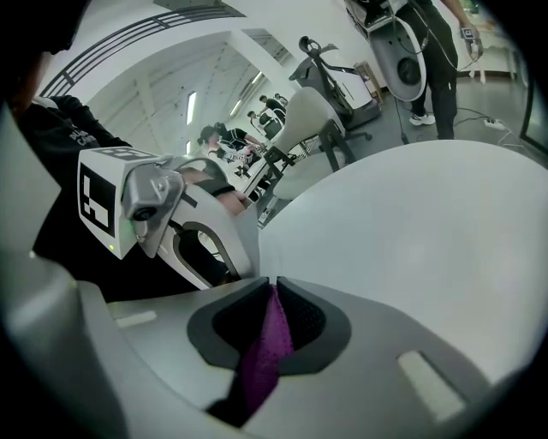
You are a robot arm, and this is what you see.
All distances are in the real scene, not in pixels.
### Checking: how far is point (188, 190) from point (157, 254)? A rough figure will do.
7 cm

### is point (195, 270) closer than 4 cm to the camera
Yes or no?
No

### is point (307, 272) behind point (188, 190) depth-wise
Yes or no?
Yes

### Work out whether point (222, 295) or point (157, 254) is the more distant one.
Point (157, 254)

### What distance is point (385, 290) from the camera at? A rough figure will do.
9 cm

